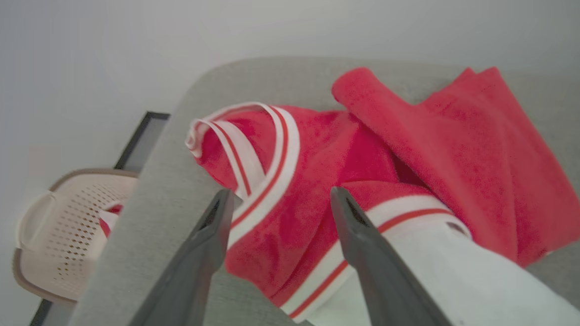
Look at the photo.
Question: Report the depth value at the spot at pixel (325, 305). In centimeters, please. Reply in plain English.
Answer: Depth: 15.4 centimeters.

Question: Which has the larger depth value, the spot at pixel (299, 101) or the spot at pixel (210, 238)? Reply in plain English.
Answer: The farther one is the spot at pixel (299, 101).

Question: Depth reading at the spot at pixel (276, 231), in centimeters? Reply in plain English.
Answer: 16.0 centimeters from the camera.

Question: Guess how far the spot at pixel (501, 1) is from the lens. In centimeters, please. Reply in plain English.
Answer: Around 34.1 centimeters.

